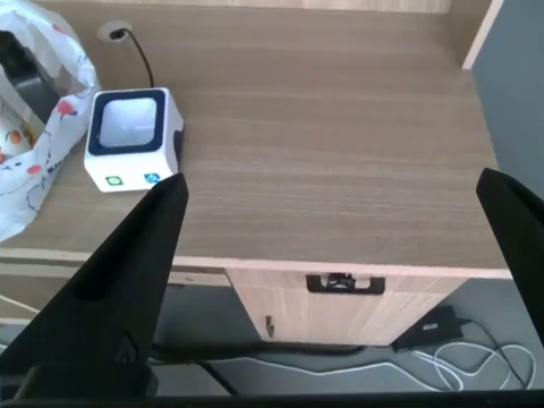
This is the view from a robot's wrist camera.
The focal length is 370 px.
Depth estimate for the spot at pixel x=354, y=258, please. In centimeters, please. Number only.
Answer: 42.9
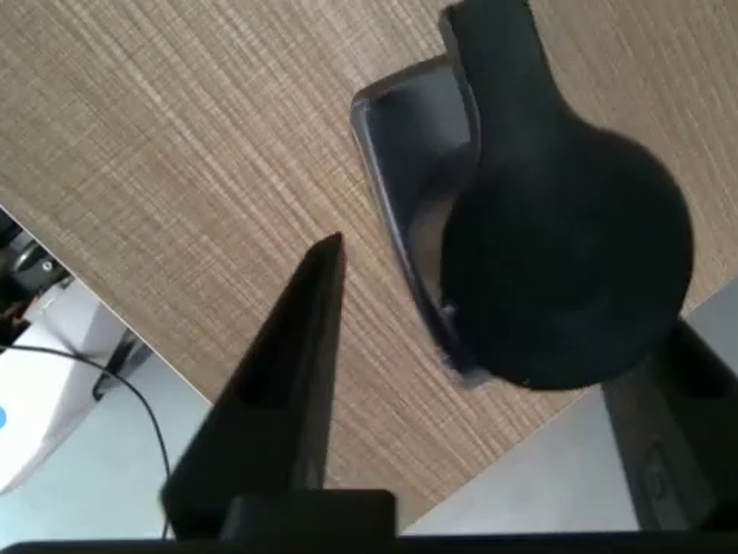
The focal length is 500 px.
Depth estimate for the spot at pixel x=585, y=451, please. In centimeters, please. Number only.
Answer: 111.2
